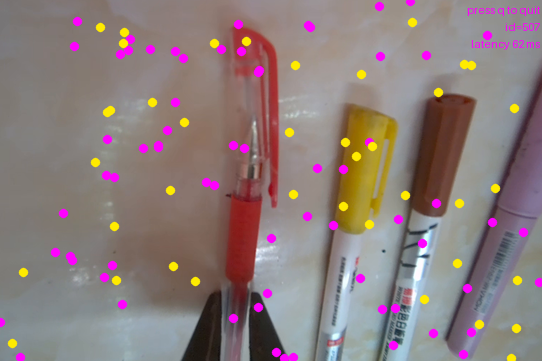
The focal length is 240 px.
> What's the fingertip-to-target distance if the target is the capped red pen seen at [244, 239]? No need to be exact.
1 inch
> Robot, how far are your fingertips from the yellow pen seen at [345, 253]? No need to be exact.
2 inches
